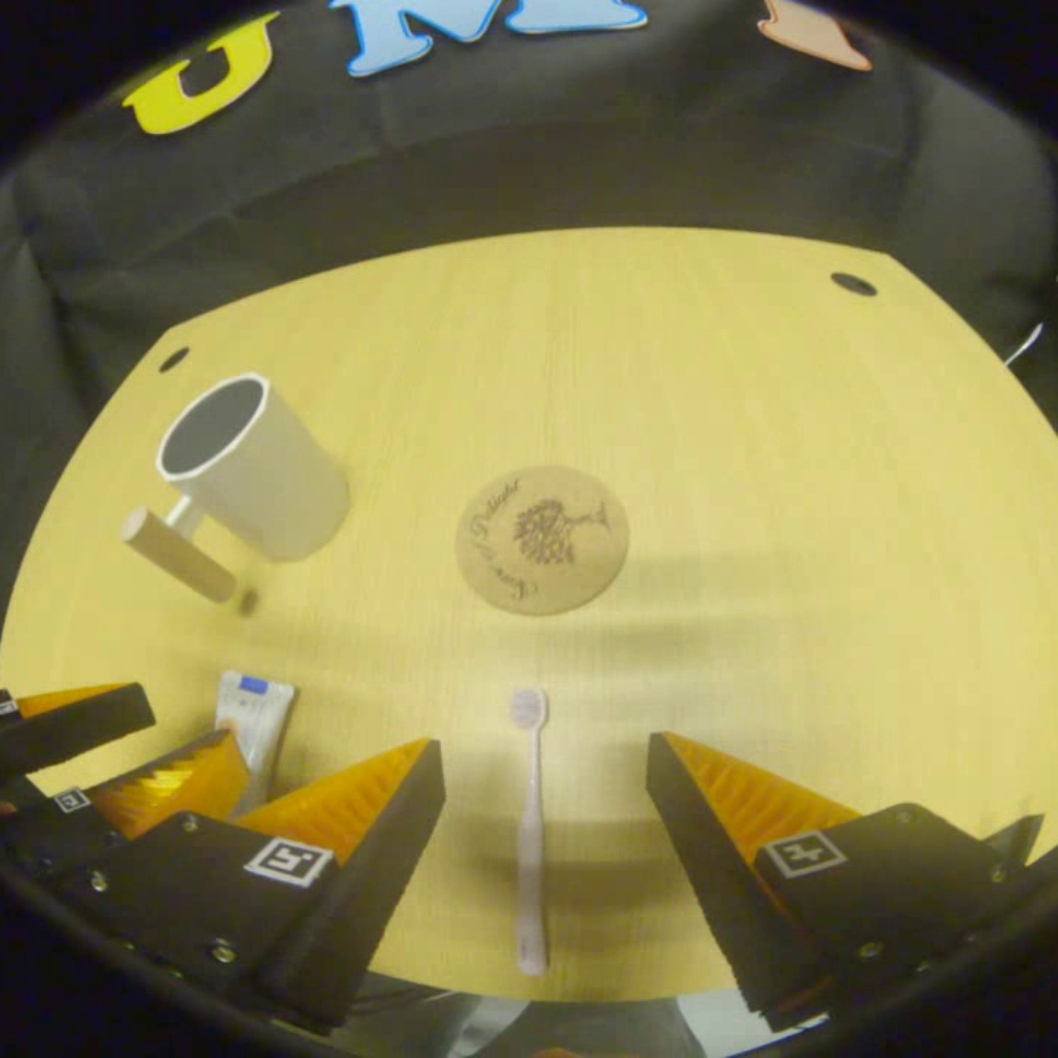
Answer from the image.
**Sweeping your eyes across from the right edge, would the white cup be seen after or before the midpoint?**
after

**Drag the white cup horizontally toward the nearest side edge of the frame. Which of its sides is at the back, left or right?**
right

